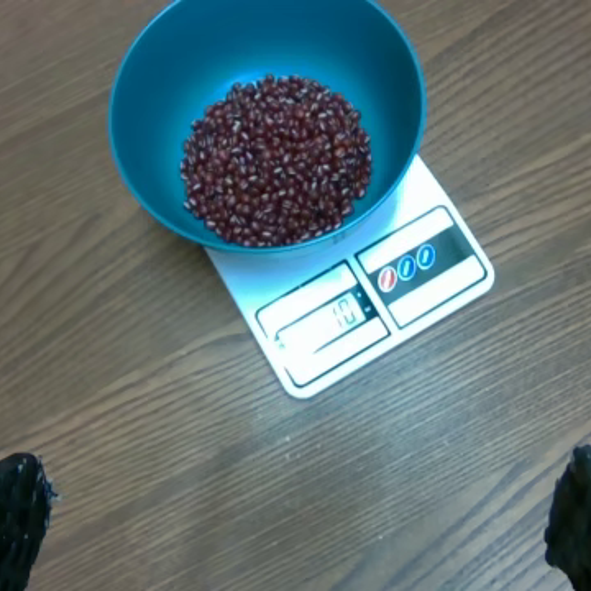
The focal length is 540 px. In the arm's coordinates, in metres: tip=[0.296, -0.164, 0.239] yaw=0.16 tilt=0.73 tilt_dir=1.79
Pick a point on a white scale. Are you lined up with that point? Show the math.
White scale: at (335, 301)
Spot straight below the gripper: (324, 459)
Error right in the image: about 0.007 m
Error up in the image: about 0.096 m
Image right, in the arm's axes = (cos(yaw), sin(yaw)) = (cos(0.16), sin(0.16)) = (0.987, 0.159)
Image up, in the arm's axes = (-sin(yaw), cos(yaw)) = (-0.159, 0.987)
Move = error right * image right + error up * image up = 0.007 * (0.987, 0.159) + 0.096 * (-0.159, 0.987) = (-0.008, 0.096) m
Goal = tip + move = (0.296, -0.164) + (-0.008, 0.096) = (0.288, -0.068) m
Distance to move = sqrt((-0.008)^2 + 0.096^2) = 0.096 m
Lined up (within 0.02 m)? 0.096 >= 0.02, so no
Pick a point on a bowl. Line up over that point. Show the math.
Bowl: at (212, 43)
Spot straight below the gripper: (324, 459)
Error right in the image: about -0.067 m
Error up in the image: about 0.245 m
Image right, in the arm's axes = (cos(yaw), sin(yaw)) = (cos(0.16), sin(0.16)) = (0.987, 0.159)
Image up, in the arm's axes = (-sin(yaw), cos(yaw)) = (-0.159, 0.987)
Move = error right * image right + error up * image up = -0.067 * (0.987, 0.159) + 0.245 * (-0.159, 0.987) = (-0.105, 0.231) m
Goal = tip + move = (0.296, -0.164) + (-0.105, 0.231) = (0.191, 0.067) m
Distance to move = sqrt((-0.105)^2 + 0.231^2) = 0.254 m
Lined up before moving (within 0.02 m)? 0.254 >= 0.02, so no
